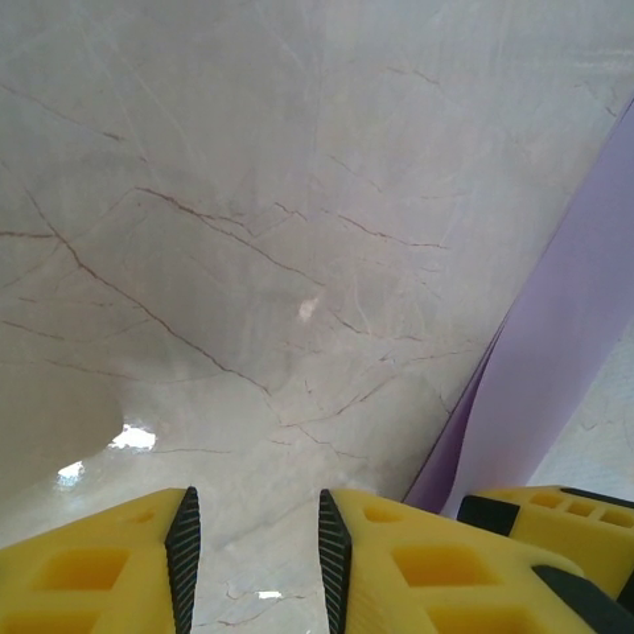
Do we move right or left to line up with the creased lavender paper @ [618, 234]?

right

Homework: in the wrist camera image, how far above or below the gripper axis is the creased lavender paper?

up by 0.014 metres

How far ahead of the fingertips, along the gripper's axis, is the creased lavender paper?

0.125 metres

